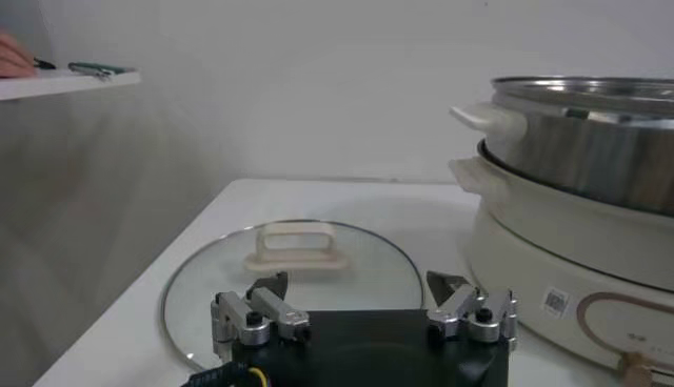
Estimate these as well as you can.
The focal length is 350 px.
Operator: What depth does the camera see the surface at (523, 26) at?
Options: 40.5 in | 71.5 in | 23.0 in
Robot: 23.0 in
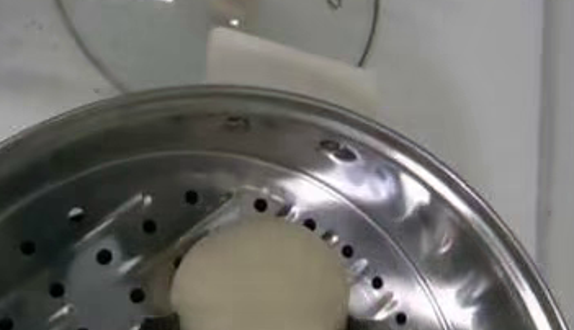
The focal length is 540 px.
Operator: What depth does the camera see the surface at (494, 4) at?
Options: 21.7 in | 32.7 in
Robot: 21.7 in
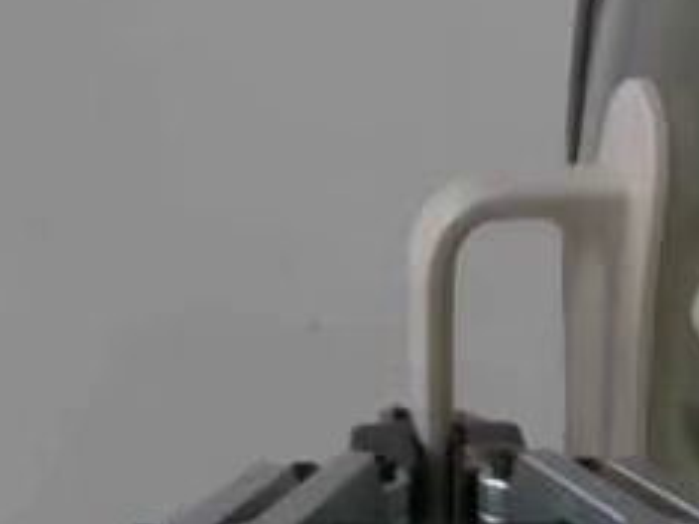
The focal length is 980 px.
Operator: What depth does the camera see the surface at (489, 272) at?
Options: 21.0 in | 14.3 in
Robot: 21.0 in
